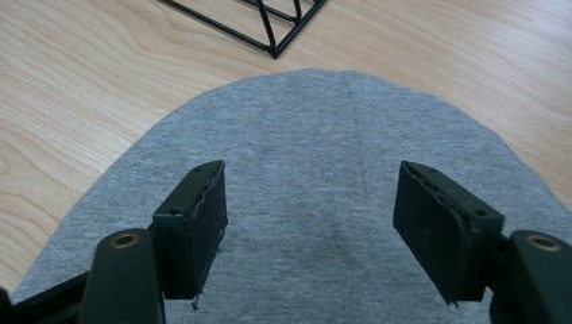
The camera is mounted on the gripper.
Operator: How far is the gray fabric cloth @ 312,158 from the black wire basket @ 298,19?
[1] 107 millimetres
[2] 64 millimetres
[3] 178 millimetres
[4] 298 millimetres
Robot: 1
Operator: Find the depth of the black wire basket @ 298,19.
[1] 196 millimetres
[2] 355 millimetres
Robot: 1
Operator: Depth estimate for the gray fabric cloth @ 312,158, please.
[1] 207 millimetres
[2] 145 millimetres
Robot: 2
